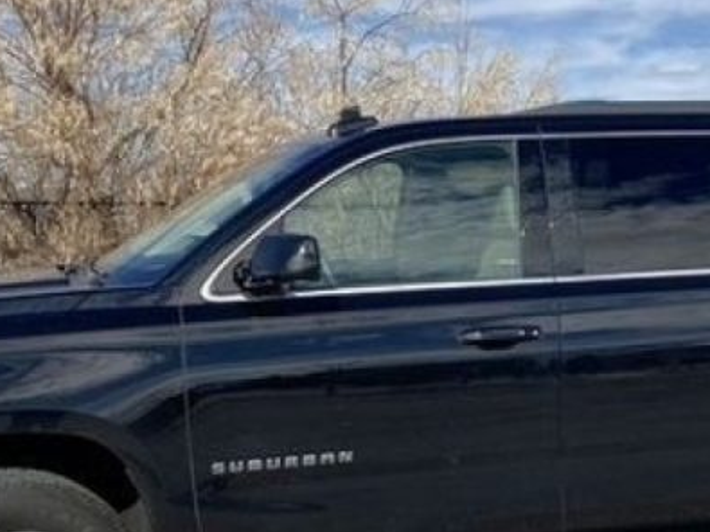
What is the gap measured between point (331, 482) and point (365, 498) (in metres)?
0.13

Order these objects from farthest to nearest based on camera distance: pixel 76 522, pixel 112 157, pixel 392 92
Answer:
pixel 392 92
pixel 112 157
pixel 76 522

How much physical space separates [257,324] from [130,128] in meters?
10.9

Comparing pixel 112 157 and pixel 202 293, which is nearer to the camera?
pixel 202 293

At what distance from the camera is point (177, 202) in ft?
46.5

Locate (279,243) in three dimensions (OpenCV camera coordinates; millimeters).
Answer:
(-238, -69, 3620)

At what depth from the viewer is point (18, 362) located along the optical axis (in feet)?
11.5

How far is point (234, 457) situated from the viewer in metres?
3.59

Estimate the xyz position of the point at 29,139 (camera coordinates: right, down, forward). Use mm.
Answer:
(-3806, -1470, 13656)

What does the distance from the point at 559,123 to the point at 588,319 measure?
29.6 inches

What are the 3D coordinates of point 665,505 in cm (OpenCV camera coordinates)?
(111, 86, 382)

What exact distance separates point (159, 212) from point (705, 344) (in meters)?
10.8

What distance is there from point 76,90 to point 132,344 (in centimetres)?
1097

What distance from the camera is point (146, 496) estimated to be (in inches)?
140

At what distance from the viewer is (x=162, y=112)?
14085 mm

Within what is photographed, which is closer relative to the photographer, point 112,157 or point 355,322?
point 355,322

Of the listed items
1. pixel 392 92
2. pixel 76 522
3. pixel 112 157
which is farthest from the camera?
pixel 392 92

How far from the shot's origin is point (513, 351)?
372 centimetres

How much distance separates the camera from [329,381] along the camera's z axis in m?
3.62

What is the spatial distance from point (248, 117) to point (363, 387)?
1120cm

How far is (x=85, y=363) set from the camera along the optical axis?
354 cm

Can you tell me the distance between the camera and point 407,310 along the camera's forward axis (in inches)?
146
